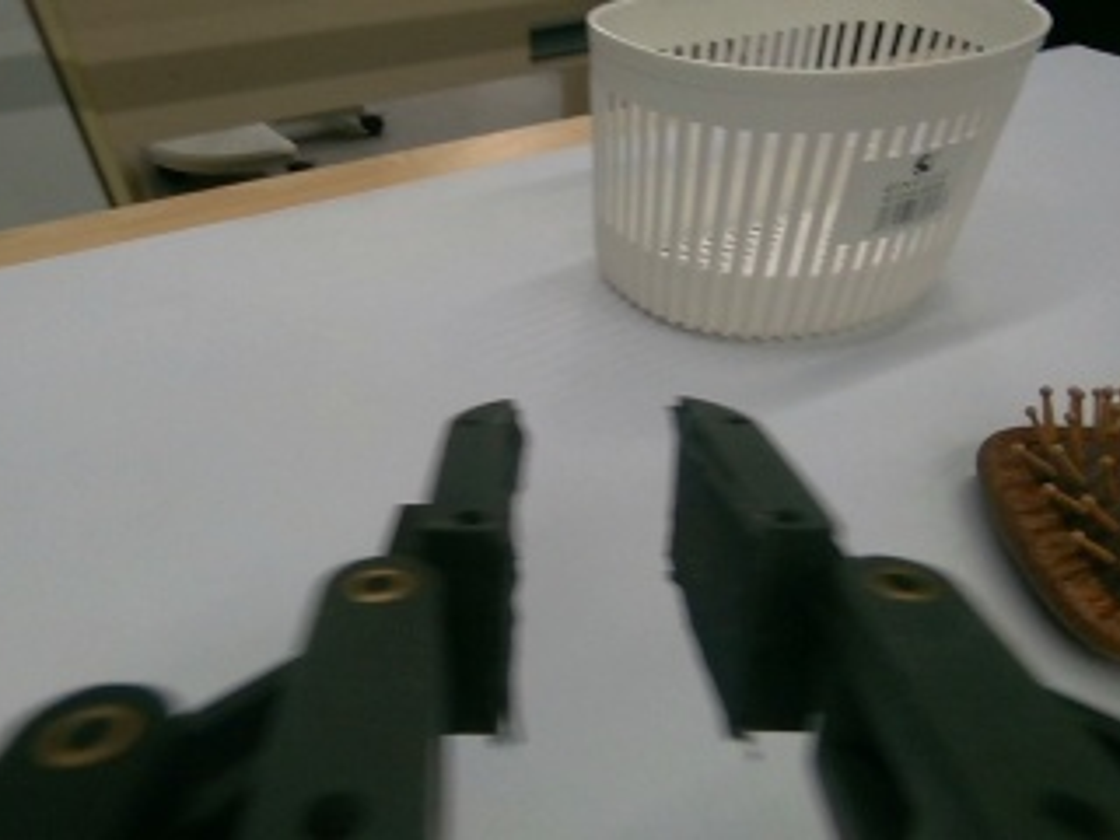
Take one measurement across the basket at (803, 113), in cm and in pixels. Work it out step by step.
True size ~ 13.4 cm
Opposite edges: (596, 169), (981, 169)
Apparent size = 981 - 596 = 385 px
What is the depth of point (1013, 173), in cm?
40.0
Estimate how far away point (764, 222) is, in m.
0.25
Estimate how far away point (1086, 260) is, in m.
0.33
